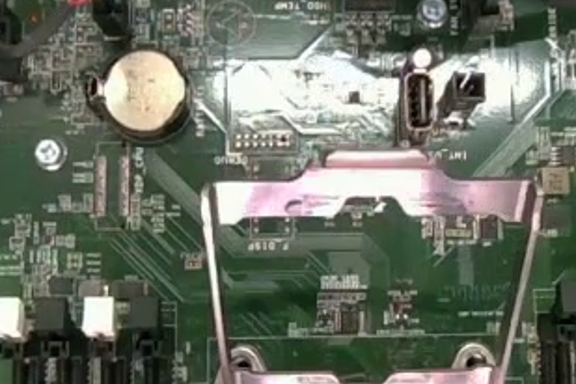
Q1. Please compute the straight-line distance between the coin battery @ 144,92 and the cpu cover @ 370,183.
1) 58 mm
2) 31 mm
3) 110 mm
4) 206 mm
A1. 1

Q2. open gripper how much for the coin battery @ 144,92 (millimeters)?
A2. 22 mm

